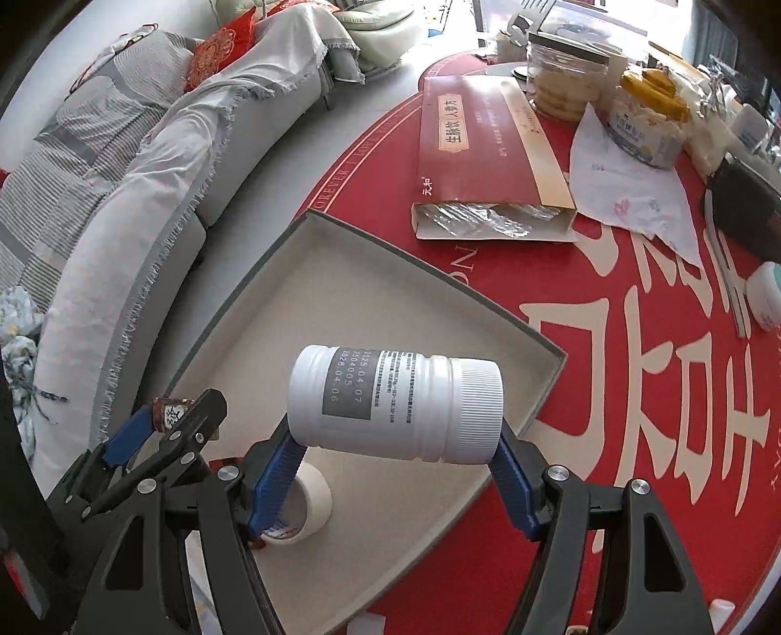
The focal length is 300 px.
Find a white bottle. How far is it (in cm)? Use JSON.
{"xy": [391, 404], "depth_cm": 8.9}
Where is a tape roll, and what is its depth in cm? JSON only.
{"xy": [307, 505], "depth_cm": 13.8}
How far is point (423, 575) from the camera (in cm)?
14.1
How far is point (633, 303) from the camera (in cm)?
17.0
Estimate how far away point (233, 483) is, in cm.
6.9
